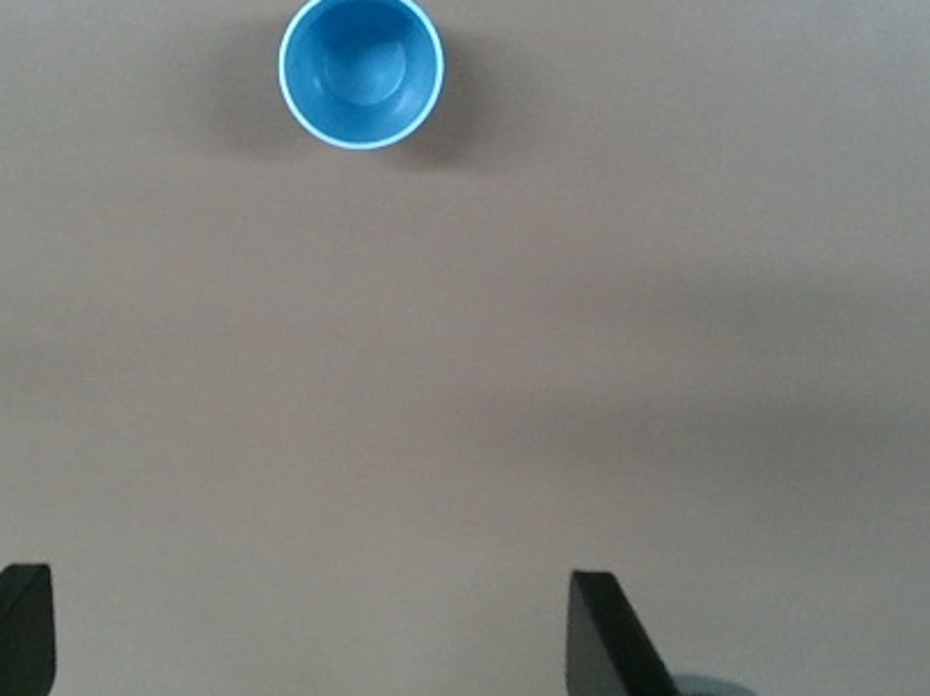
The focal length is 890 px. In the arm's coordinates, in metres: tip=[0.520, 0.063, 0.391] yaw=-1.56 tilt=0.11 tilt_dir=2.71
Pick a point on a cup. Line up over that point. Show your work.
Cup: pixel (360, 65)
Going straight down, the gripper lands at: (382, 226)
Offset right in the picture ≈ -0.012 m
Offset up in the picture ≈ 0.098 m
Picture right, in the arm's axes = (cos(yaw), sin(yaw)) = (cos(-1.56), sin(-1.56)) = (0.011, -1.000)
Picture up, in the arm's axes = (-sin(yaw), cos(yaw)) = (1.000, 0.011)
Move = offset right × picture right + offset up × picture up = -0.012 × (0.011, -1.000) + 0.098 × (1.000, 0.011) = (0.098, 0.013) m
Goal = tip + move = (0.520, 0.063) + (0.098, 0.013) = (0.618, 0.076) m
Length of the move = √(0.098² + 0.013²) = 0.099 m
Lined up already (within 0.02 m)? 0.099 ≥ 0.02, so no
